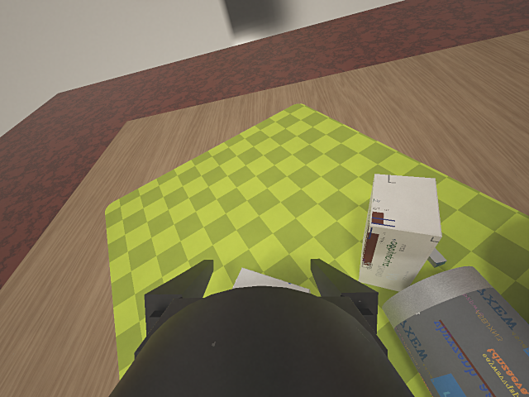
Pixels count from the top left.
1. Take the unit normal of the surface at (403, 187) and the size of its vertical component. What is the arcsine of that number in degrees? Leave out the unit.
90
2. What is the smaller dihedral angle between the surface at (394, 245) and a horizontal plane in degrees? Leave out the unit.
90
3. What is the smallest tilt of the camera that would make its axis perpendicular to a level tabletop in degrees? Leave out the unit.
43
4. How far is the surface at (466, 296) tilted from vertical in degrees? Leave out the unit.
86
